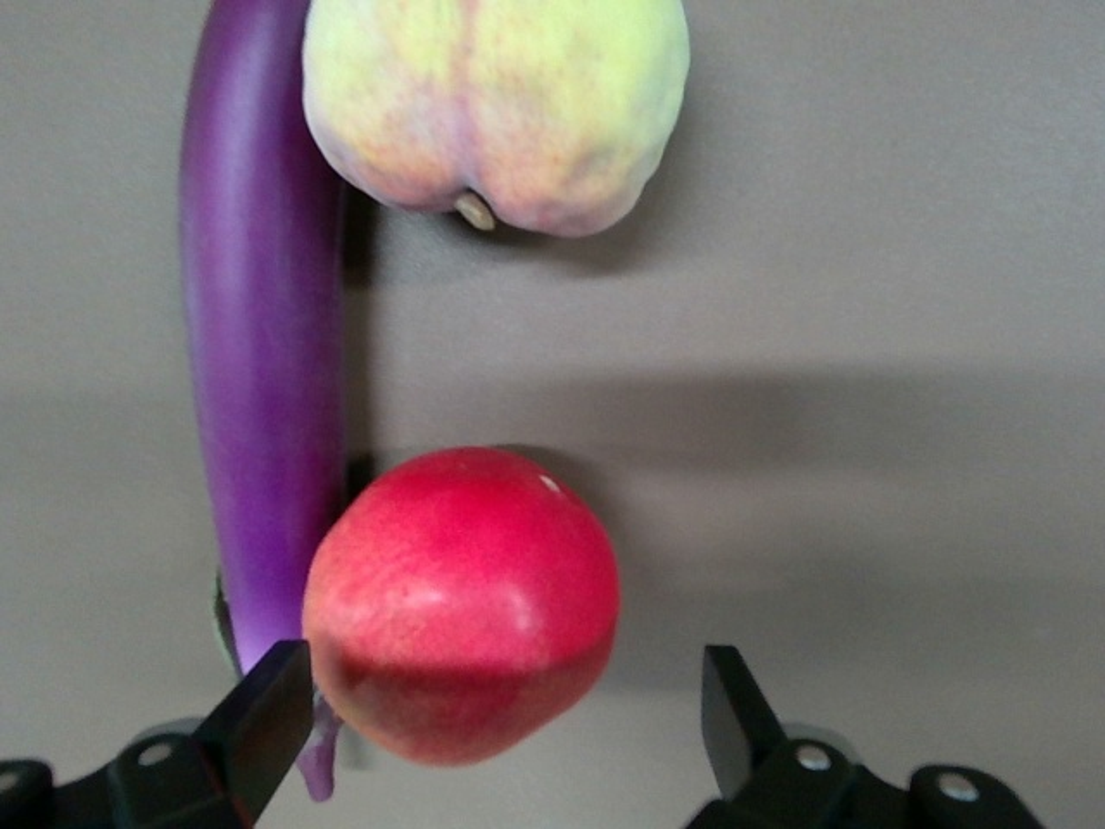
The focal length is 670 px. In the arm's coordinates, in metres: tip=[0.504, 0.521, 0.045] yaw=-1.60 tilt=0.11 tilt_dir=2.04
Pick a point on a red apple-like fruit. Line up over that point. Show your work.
Red apple-like fruit: pixel (461, 594)
Spot straight below the gripper: (512, 660)
Offset right in the picture ≈ -0.009 m
Offset up in the picture ≈ 0.023 m
Picture right, in the arm's axes = (cos(yaw), sin(yaw)) = (cos(-1.60), sin(-1.60)) = (-0.029, -1.000)
Picture up, in the arm's axes = (-sin(yaw), cos(yaw)) = (1.000, -0.029)
Move = offset right × picture right + offset up × picture up = -0.009 × (-0.029, -1.000) + 0.023 × (1.000, -0.029) = (0.023, 0.008) m
Goal = tip + move = (0.504, 0.521) + (0.023, 0.008) = (0.527, 0.529) m
Distance to move = √(0.023² + 0.008²) = 0.024 m
Already lined up (within 0.02 m)? 0.024 ≥ 0.02, so no
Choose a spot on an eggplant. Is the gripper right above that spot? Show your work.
Eggplant: pixel (261, 346)
Spot straight below the gripper: (512, 660)
Offset right in the picture ≈ -0.064 m
Offset up in the picture ≈ 0.076 m
Picture right, in the arm's axes = (cos(yaw), sin(yaw)) = (cos(-1.60), sin(-1.60)) = (-0.029, -1.000)
Picture up, in the arm's axes = (-sin(yaw), cos(yaw)) = (1.000, -0.029)
Move = offset right × picture right + offset up × picture up = -0.064 × (-0.029, -1.000) + 0.076 × (1.000, -0.029) = (0.078, 0.062) m
Goal = tip + move = (0.504, 0.521) + (0.078, 0.062) = (0.582, 0.583) m
Distance to move = √(0.078² + 0.062²) = 0.100 m
Lined up (within 0.02 m)? 0.100 ≥ 0.02, so no
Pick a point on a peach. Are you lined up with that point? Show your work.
Peach: pixel (496, 104)
Spot straight below the gripper: (512, 660)
Offset right in the picture ≈ 0.003 m
Offset up in the picture ≈ 0.121 m
Picture right, in the arm's axes = (cos(yaw), sin(yaw)) = (cos(-1.60), sin(-1.60)) = (-0.029, -1.000)
Picture up, in the arm's axes = (-sin(yaw), cos(yaw)) = (1.000, -0.029)
Move = offset right × picture right + offset up × picture up = 0.003 × (-0.029, -1.000) + 0.121 × (1.000, -0.029) = (0.121, -0.007) m
Goal = tip + move = (0.504, 0.521) + (0.121, -0.007) = (0.625, 0.514) m
Distance to move = √(0.121² + (-0.007)²) = 0.121 m
Lined up (within 0.02 m)? 0.121 ≥ 0.02, so no
